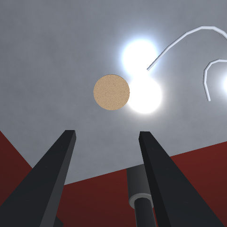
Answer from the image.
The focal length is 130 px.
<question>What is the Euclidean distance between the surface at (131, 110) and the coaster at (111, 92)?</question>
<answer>~0.067 m</answer>
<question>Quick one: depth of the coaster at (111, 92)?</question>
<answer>It's about 0.305 m away.</answer>
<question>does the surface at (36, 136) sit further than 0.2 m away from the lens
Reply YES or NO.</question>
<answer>YES</answer>
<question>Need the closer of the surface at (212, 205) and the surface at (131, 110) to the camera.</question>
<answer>The nearer one is the surface at (131, 110).</answer>
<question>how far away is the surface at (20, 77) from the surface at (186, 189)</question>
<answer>About 0.368 m.</answer>
